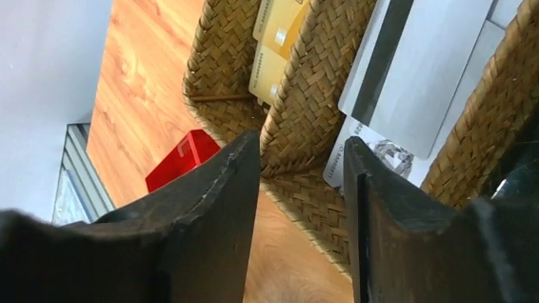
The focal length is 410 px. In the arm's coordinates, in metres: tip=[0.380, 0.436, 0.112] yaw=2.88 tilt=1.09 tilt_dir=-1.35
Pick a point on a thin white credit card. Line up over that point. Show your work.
Thin white credit card: pixel (434, 0)
Going straight down, the gripper lands at: (398, 129)
Error right in the picture ≈ 0.021 m
Error up in the picture ≈ 0.060 m
Picture right, in the arm's axes = (cos(yaw), sin(yaw)) = (cos(2.88), sin(2.88)) = (-0.966, 0.259)
Picture up, in the arm's axes = (-sin(yaw), cos(yaw)) = (-0.259, -0.966)
Move = error right × picture right + error up × picture up = 0.021 × (-0.966, 0.259) + 0.060 × (-0.259, -0.966) = (-0.036, -0.053) m
New position = tip + move = (0.380, 0.436) + (-0.036, -0.053) = (0.344, 0.383) m
Distance to move = √((-0.036)² + (-0.053)²) = 0.064 m
Lined up before moving (within 0.02 m)? 0.064 ≥ 0.02, so no
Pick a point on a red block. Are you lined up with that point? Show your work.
Red block: pixel (195, 148)
Going straight down, the gripper lands at: (398, 129)
Error right in the picture ≈ -0.168 m
Error up in the picture ≈ -0.019 m
Picture right, in the arm's axes = (cos(yaw), sin(yaw)) = (cos(2.88), sin(2.88)) = (-0.966, 0.259)
Picture up, in the arm's axes = (-sin(yaw), cos(yaw)) = (-0.259, -0.966)
Move = error right × picture right + error up × picture up = -0.168 × (-0.966, 0.259) + (-0.019) × (-0.259, -0.966) = (0.167, -0.025) m
New position = tip + move = (0.380, 0.436) + (0.167, -0.025) = (0.547, 0.411) m
Distance to move = √(0.167² + (-0.025)²) = 0.169 m
Lined up (within 0.02 m)? 0.169 ≥ 0.02, so no
